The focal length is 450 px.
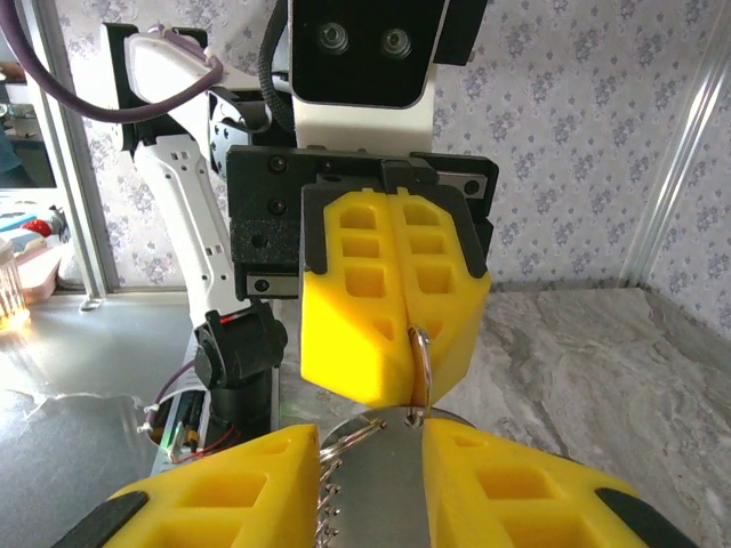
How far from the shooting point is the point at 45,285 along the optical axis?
27.93 inches

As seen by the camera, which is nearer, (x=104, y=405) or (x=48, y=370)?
(x=104, y=405)

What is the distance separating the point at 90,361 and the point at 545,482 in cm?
66.3

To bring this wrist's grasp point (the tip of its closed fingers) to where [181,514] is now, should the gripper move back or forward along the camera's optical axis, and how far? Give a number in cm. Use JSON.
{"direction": "back", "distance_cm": 3.4}

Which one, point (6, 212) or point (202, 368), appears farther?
point (6, 212)

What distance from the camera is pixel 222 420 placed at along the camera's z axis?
0.498 meters

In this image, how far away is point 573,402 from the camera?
0.583 metres

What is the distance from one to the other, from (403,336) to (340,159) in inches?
2.96

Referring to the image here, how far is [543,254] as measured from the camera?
0.880 meters

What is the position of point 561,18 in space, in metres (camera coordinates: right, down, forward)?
(0.297, -0.391, 0.675)

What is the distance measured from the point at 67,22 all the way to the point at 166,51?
34.4 cm

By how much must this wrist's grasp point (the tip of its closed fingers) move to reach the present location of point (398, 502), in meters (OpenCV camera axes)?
(0.006, 0.018, 0.009)

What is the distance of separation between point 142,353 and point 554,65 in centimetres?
76.1

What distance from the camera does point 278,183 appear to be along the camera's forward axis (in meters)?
0.153

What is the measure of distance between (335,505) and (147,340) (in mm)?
622

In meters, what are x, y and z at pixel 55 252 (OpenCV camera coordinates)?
(-0.557, -0.039, 0.790)

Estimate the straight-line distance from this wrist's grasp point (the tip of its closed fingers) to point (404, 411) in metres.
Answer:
0.011

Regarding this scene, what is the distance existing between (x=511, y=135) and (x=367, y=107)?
2.208ft

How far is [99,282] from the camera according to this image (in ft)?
2.378

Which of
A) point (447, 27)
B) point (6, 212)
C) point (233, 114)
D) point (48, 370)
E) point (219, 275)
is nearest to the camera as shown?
point (447, 27)

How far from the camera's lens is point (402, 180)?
145 mm

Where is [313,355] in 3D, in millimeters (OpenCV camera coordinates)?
(-14, 21, 118)

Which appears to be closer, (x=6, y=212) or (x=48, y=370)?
(x=48, y=370)

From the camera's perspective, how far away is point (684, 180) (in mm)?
818

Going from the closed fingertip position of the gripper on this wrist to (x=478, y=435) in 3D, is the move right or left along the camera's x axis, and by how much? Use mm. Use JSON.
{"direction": "right", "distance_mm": 20}

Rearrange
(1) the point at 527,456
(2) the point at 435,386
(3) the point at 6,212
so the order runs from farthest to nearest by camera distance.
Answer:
(3) the point at 6,212 → (2) the point at 435,386 → (1) the point at 527,456

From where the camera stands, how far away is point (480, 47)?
0.675 m
